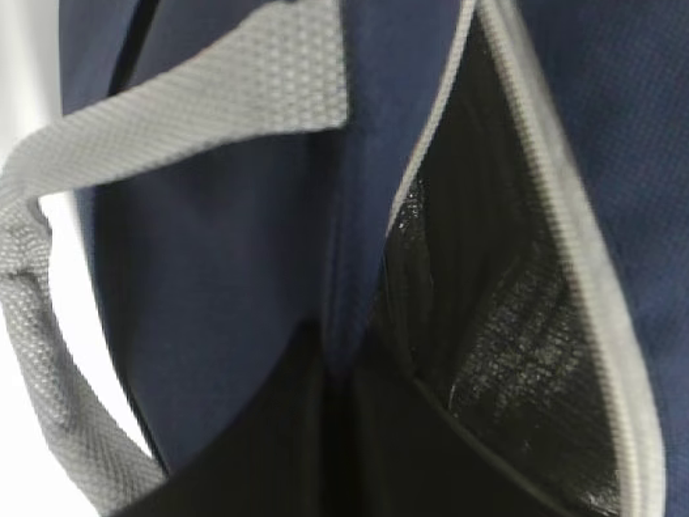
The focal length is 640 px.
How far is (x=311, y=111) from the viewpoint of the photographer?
0.09 metres

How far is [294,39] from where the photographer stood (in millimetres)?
89

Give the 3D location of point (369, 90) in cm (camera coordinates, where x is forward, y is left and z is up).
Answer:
(9.0, -0.4, 2.4)

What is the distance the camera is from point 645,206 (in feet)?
0.31

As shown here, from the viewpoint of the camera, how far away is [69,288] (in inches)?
11.77

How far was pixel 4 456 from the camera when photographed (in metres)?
0.30

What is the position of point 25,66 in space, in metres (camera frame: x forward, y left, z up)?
(0.263, 0.134, 0.081)

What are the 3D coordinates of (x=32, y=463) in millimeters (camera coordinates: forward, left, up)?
(301, 144, -94)

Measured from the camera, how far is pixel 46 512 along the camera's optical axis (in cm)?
30.8

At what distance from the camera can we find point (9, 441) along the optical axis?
29.6 centimetres

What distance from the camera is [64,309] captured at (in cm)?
30.1

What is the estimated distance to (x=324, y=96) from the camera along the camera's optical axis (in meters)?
0.09
